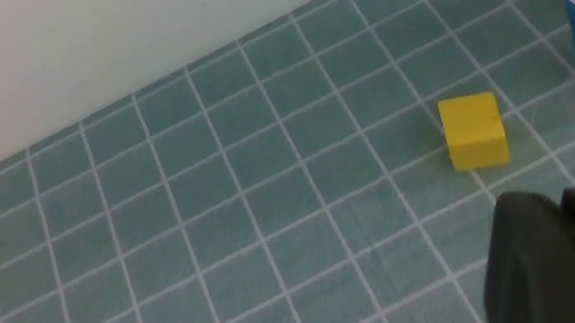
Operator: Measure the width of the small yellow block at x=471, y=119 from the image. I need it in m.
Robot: 0.036m
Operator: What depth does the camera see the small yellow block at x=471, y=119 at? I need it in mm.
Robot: 506mm
